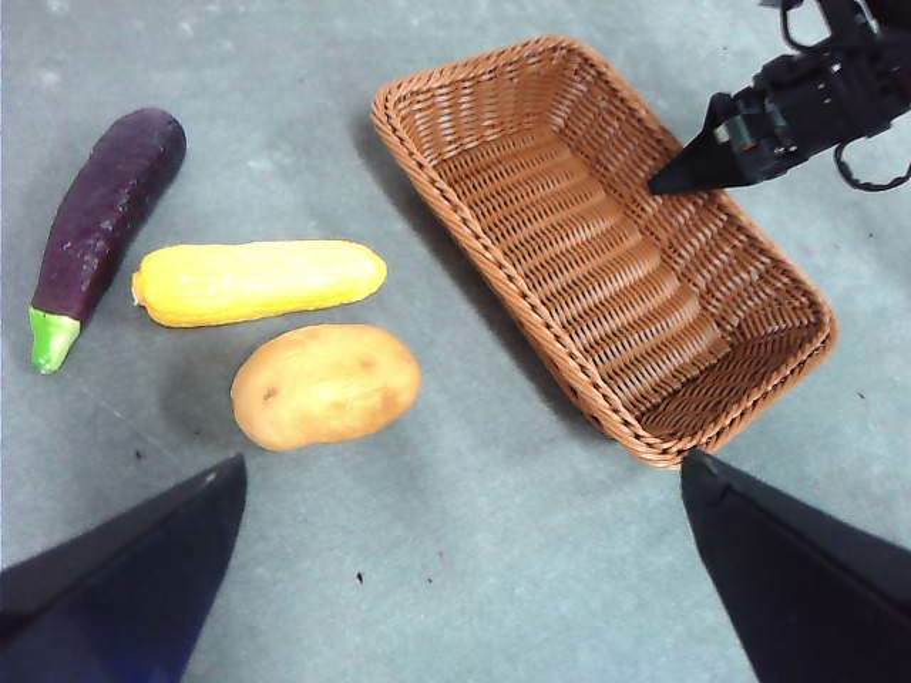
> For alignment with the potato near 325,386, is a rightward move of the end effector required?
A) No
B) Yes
A
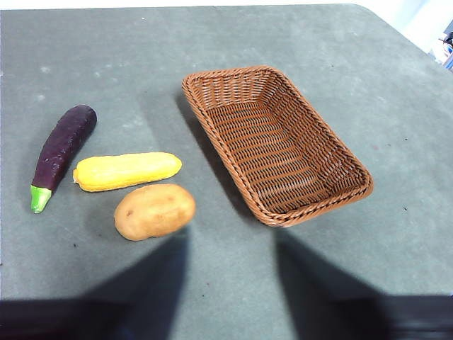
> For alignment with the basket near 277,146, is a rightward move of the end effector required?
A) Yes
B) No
A
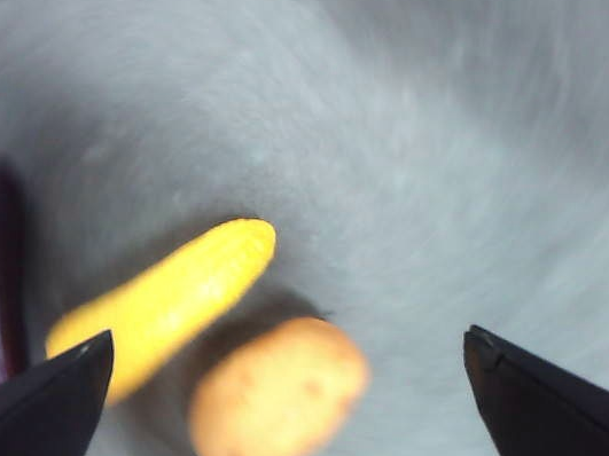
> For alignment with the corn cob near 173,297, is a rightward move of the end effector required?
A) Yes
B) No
B
